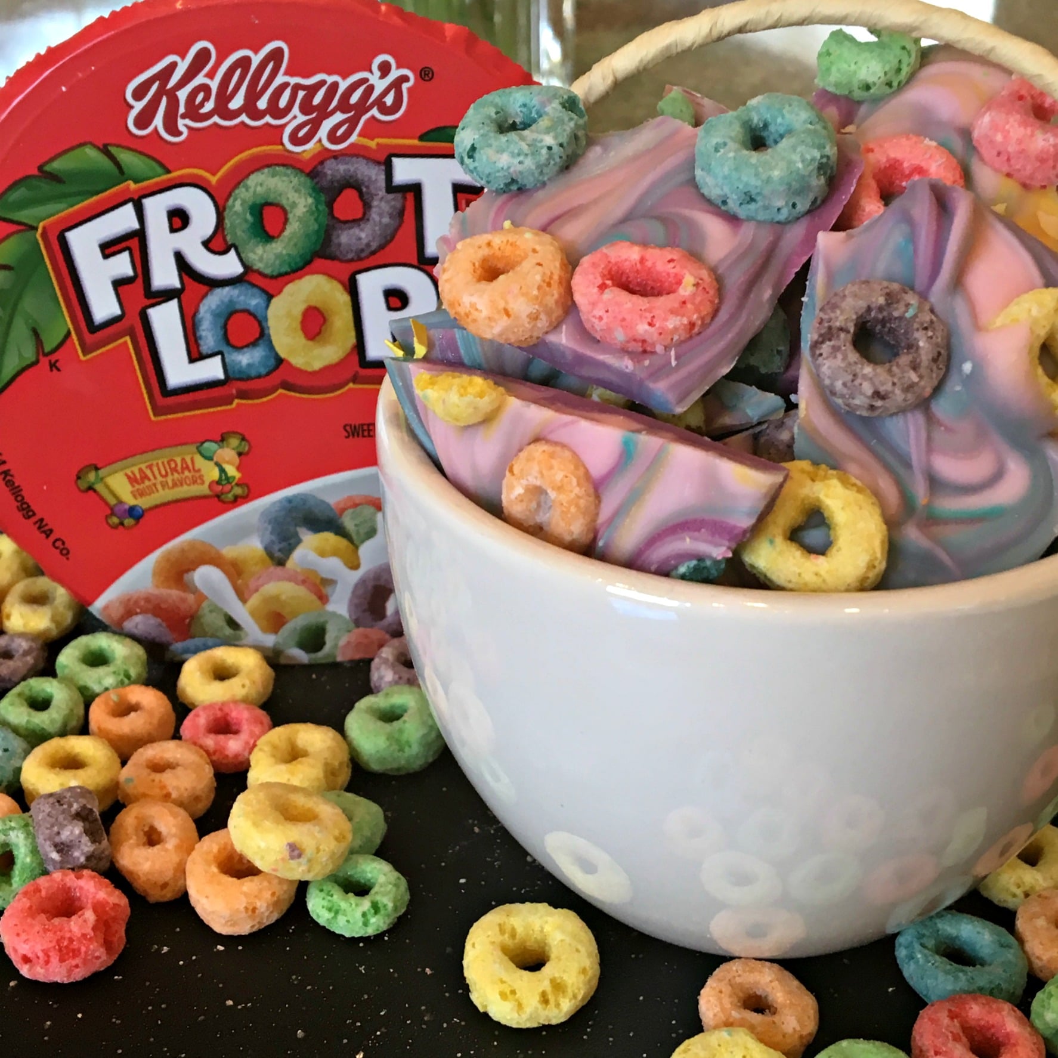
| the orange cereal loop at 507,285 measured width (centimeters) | 1.4 |
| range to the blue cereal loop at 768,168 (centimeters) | 19.4 |
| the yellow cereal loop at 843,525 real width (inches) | 0.6 |
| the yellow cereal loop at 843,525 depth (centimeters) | 18.2 |
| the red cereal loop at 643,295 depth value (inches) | 7.8 |
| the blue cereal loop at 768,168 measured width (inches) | 0.6 |
